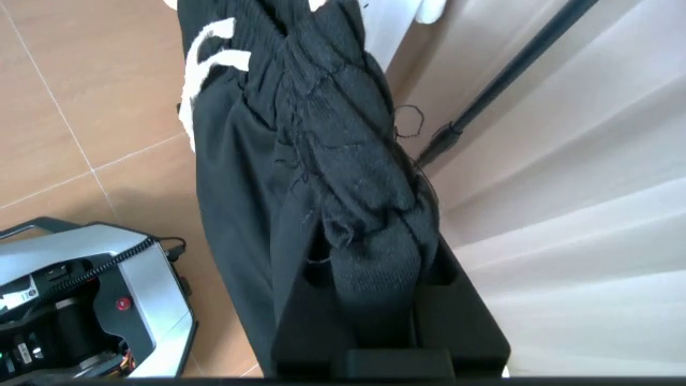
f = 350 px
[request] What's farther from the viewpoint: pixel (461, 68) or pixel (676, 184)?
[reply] Pixel (461, 68)
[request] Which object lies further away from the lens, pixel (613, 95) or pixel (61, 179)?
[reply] Pixel (61, 179)
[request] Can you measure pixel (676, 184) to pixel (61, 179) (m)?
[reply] 1.540 meters
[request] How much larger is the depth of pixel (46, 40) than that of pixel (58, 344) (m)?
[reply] 0.493 meters
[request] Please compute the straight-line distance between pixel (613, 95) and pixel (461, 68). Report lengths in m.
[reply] 0.289 meters
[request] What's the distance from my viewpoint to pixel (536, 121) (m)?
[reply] 0.675 meters
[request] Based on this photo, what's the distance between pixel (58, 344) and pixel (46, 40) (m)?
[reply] 1.123 meters
